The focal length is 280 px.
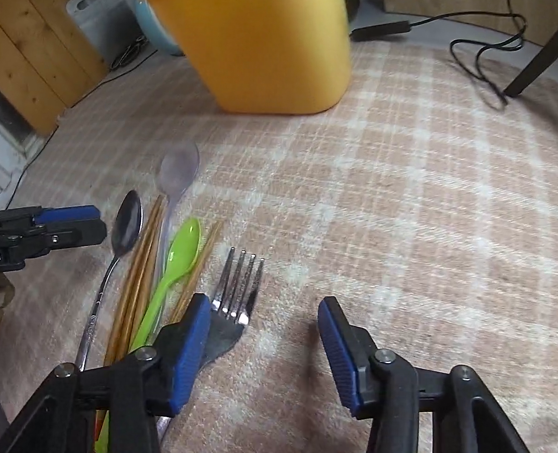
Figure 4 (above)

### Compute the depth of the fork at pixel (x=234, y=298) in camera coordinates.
About 15.2 centimeters.

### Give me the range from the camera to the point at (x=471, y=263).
About 12.4 centimeters.

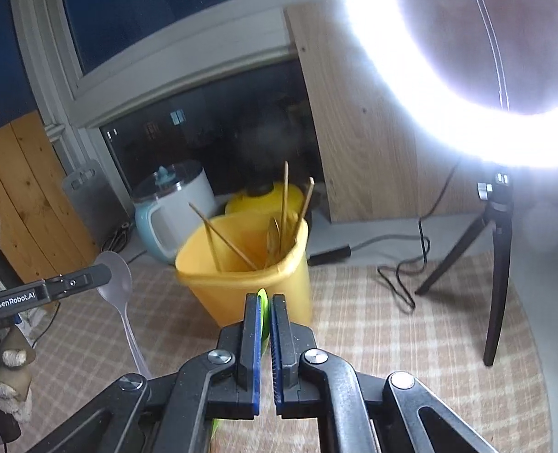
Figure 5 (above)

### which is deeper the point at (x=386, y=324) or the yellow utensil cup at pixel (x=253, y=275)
The point at (x=386, y=324).

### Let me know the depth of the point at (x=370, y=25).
About 36.1 centimeters.

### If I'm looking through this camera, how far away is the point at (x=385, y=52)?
About 37.8 centimeters.

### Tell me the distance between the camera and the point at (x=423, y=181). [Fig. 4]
About 15.7 centimeters.

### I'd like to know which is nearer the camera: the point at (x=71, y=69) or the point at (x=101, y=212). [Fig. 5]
The point at (x=71, y=69).

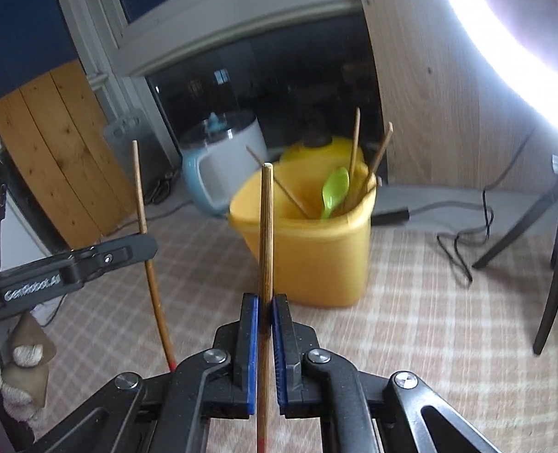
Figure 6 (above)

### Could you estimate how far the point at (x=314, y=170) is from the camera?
About 32.9 centimeters.

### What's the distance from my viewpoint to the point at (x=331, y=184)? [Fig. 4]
About 17.4 centimeters.

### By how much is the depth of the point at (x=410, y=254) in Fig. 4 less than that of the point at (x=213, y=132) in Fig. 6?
37.9 centimeters.

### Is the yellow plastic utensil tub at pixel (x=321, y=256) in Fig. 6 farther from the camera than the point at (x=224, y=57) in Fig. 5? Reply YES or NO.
NO.

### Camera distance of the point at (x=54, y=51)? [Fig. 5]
About 47.1 centimeters.

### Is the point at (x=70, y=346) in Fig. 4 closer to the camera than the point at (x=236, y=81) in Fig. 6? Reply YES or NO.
YES.

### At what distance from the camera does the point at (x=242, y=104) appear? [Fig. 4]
About 22.6 centimeters.

